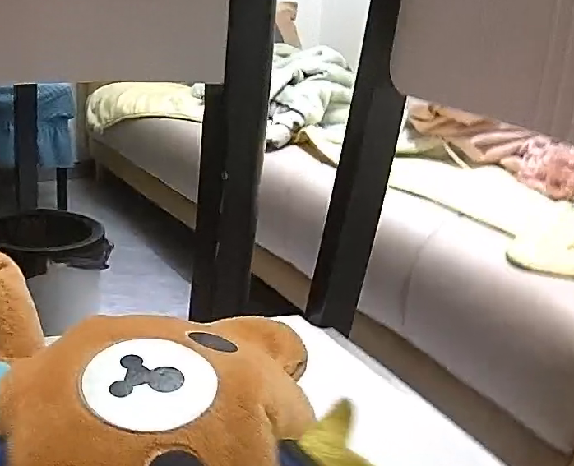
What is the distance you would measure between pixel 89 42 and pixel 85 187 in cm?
151.9

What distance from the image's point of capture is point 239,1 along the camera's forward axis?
1.674 ft

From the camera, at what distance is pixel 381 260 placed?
91.5cm

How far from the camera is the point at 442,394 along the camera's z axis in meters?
0.852

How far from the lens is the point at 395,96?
17.03 inches

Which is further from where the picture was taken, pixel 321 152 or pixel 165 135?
pixel 165 135

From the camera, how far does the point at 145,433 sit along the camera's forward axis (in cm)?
12.8

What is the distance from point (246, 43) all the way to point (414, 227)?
1.479ft

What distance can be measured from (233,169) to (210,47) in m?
0.116

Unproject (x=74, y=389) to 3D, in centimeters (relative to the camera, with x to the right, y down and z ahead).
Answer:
(-5.0, 3.7, 13.6)

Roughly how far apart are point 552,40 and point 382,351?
69.6 centimetres

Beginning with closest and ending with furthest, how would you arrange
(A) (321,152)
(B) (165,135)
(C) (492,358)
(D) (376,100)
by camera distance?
(D) (376,100), (C) (492,358), (A) (321,152), (B) (165,135)

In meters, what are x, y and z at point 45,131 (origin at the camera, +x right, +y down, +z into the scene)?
(-0.663, -0.296, 1.628)

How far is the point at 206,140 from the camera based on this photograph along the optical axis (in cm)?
57.3

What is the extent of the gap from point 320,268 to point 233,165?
5.78 inches

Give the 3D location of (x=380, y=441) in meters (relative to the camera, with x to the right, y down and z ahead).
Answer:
(0.056, 0.115, 0.333)

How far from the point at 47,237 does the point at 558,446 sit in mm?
845

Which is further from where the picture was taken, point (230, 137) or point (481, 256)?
point (481, 256)

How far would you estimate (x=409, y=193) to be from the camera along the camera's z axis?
972 mm

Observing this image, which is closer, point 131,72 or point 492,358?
point 131,72

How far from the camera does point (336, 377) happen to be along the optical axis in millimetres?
397

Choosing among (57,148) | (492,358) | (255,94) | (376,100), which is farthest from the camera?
(57,148)

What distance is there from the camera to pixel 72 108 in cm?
170.5
